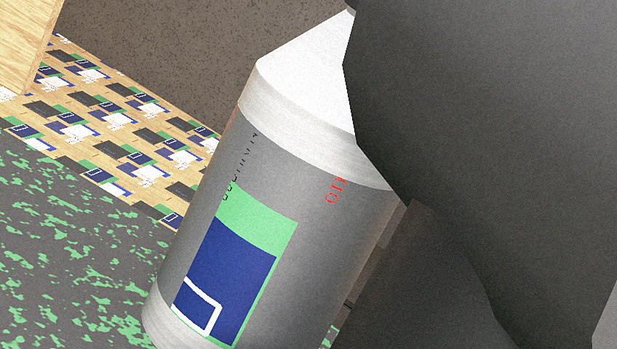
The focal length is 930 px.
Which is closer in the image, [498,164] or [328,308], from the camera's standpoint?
[498,164]

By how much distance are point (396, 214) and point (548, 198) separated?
150.4 centimetres

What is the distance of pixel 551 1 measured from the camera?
0.540ft

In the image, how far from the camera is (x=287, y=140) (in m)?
0.287

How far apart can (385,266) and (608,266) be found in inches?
3.04

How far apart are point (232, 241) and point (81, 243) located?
8.7 cm

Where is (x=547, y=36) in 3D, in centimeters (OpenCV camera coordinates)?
(4.1, -2.4, 16.1)

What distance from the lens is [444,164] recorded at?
0.592ft

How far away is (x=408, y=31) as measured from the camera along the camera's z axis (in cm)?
19.9

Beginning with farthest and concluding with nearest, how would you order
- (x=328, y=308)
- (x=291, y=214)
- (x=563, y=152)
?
(x=328, y=308)
(x=291, y=214)
(x=563, y=152)

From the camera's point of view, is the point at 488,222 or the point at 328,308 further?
the point at 328,308

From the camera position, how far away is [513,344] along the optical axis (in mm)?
177

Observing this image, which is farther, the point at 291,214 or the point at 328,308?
the point at 328,308

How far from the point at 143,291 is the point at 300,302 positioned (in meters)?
0.073

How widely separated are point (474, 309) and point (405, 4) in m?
0.067

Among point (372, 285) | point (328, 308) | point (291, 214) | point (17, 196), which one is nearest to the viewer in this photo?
point (372, 285)

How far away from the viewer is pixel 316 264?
30.0cm

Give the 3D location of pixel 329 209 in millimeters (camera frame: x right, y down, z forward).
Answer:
(7, 11, 292)

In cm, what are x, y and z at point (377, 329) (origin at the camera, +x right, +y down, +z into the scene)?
(1.5, 3.3, 19.9)

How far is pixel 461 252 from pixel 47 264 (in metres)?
0.196

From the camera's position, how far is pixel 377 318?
20.1 cm

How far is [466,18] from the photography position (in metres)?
0.182

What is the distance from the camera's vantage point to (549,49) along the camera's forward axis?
159mm
